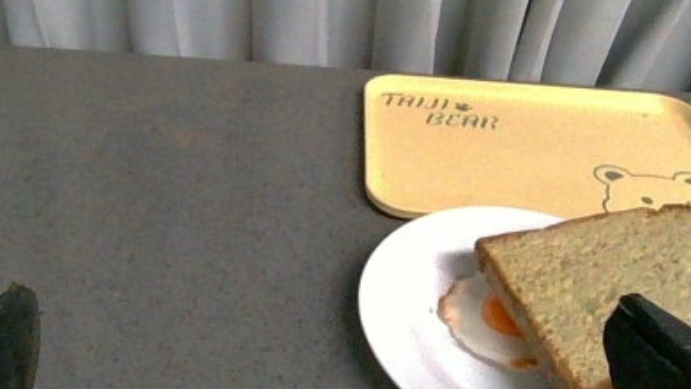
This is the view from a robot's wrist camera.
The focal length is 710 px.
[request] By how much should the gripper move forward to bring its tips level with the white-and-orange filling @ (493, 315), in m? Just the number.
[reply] 0.234
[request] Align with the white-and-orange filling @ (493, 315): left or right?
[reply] right
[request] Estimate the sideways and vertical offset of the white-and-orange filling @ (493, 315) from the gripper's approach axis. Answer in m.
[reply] right: 0.132, down: 0.213
